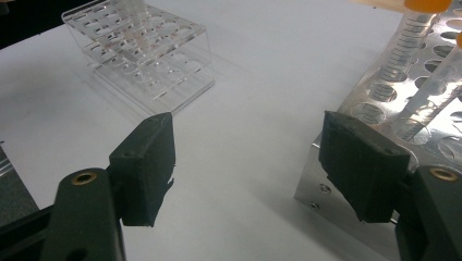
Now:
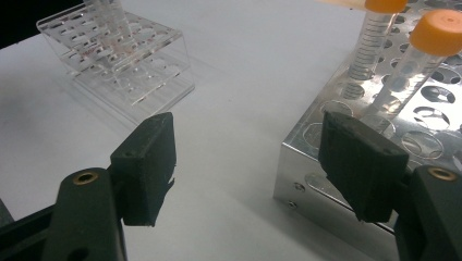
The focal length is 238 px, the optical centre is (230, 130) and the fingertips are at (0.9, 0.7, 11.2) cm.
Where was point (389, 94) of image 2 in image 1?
[425, 98]
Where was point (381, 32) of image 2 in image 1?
[418, 32]
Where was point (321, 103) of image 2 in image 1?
[351, 105]
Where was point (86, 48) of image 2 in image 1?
[108, 40]
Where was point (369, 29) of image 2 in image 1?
[407, 29]
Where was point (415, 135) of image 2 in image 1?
[452, 141]
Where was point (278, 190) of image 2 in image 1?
[300, 191]
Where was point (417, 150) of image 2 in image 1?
[451, 156]
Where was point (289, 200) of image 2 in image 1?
[311, 201]
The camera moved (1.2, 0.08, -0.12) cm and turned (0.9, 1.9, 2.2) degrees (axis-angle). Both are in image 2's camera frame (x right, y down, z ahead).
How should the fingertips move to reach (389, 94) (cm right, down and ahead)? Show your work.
In image 1: (425, 98)
Lens distortion: small
Without the rotation = (425, 98) rotated by (-0.9, -1.9, -2.2) degrees = (411, 95)
Disparity in x = 411 - 389 = 22 px
Pixels from centre = 411 - 230 = 181 px
Depth = (focal length * move right - pixels from centre * move ahead) / disparity = (238 * 1.2 - 181 * (-0.12)) / 22 = (285.6 - (-21.72)) / 22 = 307.32 / 22 = 14.0 cm
Right of the camera = (x - centre x) * depth / focal length = (389 - 230) * 14.0 / 238 = 9.4 cm
Down from the camera = (y - centre y) * depth / focal length = (94 - 130) * 14.0 / 238 = -2.1 cm
Offset = (right, down, depth) - fingertips = (9.4, -2.1, 14.0) - (0.9, 0.7, 11.2) = (8.5, -2.8, 2.8) cm
Between the fingers? no
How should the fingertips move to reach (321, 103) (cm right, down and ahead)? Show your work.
In image 1: (351, 105)
Lens distortion: small
Without the rotation = (351, 105) rotated by (-0.9, -1.9, -2.2) degrees = (340, 105)
Disparity in x = 340 - 321 = 19 px
Pixels from centre = 340 - 230 = 110 px
Depth = (focal length * move right - pixels from centre * move ahead) / disparity = (238 * 1.2 - 110 * (-0.12)) / 19 = (285.6 - (-13.2)) / 19 = 298.8 / 19 = 15.7 cm
Right of the camera = (x - centre x) * depth / focal length = (321 - 230) * 15.7 / 238 = 6.0 cm
Down from the camera = (y - centre y) * depth / focal length = (103 - 130) * 15.7 / 238 = -1.8 cm
Offset = (right, down, depth) - fingertips = (6.0, -1.8, 15.7) - (0.9, 0.7, 11.2) = (5.1, -2.5, 4.5) cm
Between the fingers? no
